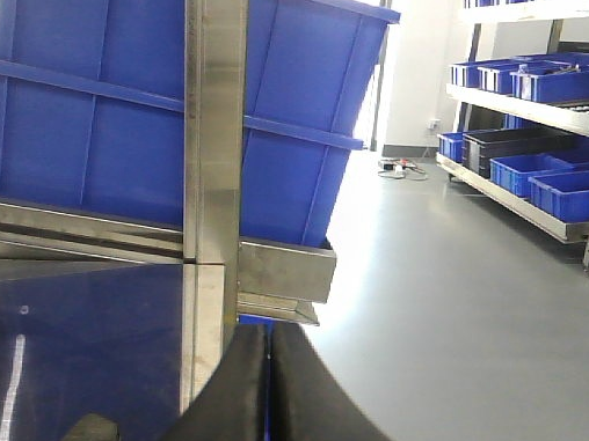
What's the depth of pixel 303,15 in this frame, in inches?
Approx. 26.7 in
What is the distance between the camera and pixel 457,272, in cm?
Approx. 275.3 cm
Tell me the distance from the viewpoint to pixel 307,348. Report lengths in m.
Approx. 0.105 m
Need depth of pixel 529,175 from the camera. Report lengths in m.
Approx. 3.262 m
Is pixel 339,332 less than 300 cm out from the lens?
Yes
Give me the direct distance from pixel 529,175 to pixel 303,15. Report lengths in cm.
Approx. 288.5 cm
